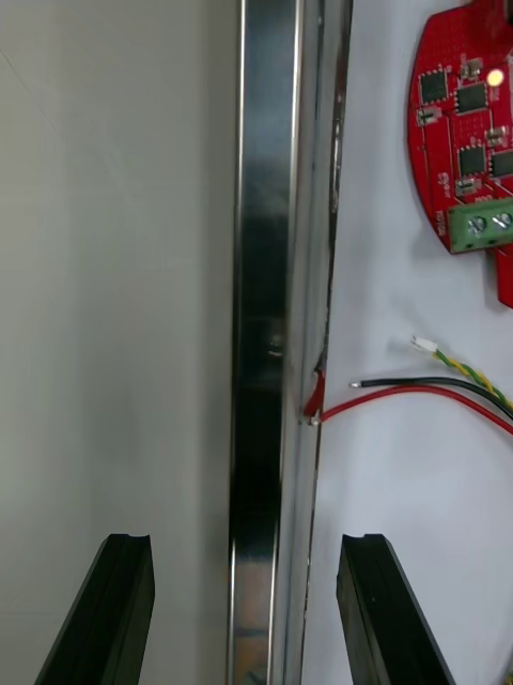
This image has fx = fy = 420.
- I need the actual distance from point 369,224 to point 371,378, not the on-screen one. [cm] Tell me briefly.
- Around 4.1 cm.
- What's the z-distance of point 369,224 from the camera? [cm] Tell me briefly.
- The depth is 10.5 cm.
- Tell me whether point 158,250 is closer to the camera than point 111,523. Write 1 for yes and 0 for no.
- 1
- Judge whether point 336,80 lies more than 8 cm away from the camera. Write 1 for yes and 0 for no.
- 1
